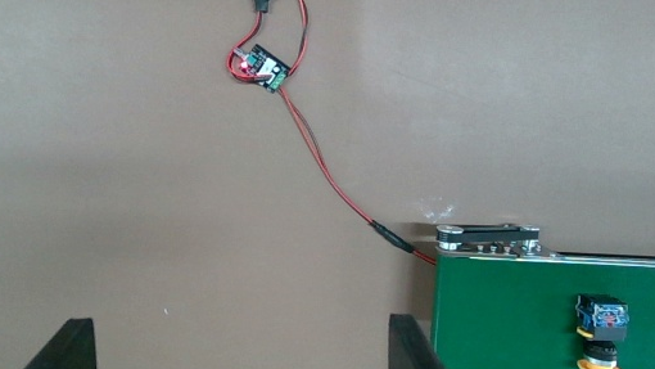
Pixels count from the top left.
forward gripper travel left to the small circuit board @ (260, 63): 411 millimeters
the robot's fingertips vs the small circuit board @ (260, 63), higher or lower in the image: lower
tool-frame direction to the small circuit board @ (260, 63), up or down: up
